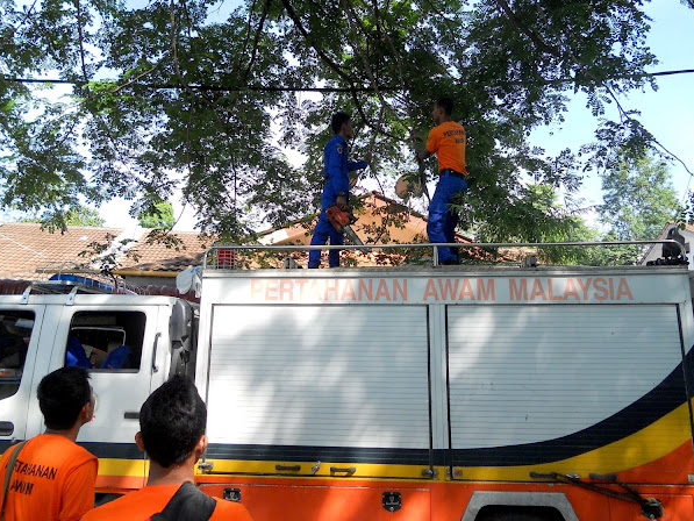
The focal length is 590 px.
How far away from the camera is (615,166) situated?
789 centimetres

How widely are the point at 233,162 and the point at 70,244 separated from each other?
13963mm

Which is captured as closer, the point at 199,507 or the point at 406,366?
the point at 199,507

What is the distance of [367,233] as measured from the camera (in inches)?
418

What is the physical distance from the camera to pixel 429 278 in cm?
451

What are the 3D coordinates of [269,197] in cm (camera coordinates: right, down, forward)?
(-131, -107, 985)

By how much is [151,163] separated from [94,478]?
751 cm

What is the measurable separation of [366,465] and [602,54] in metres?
5.92

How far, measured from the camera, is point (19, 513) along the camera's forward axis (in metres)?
2.42

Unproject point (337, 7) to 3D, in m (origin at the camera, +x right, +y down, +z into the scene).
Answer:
(-0.15, -3.96, 9.19)

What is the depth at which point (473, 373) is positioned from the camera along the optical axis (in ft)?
14.2

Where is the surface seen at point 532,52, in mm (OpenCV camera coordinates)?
(2471, -2758, 7830)

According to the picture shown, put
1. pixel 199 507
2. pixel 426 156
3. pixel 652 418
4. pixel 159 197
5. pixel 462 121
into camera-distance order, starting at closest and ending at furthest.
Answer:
1. pixel 199 507
2. pixel 652 418
3. pixel 426 156
4. pixel 462 121
5. pixel 159 197

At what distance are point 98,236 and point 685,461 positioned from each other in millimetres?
20426

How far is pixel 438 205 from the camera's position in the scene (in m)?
5.97

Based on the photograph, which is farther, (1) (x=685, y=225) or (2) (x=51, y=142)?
(2) (x=51, y=142)

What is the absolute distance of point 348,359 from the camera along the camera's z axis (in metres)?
4.42

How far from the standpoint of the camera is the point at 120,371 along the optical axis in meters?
4.61

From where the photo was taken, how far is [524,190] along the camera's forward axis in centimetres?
768

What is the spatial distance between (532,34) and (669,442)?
16.7 feet

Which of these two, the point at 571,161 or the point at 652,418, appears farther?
the point at 571,161

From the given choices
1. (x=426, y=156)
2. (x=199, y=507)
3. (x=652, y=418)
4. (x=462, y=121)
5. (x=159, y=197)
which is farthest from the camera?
(x=159, y=197)

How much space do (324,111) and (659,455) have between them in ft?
24.8
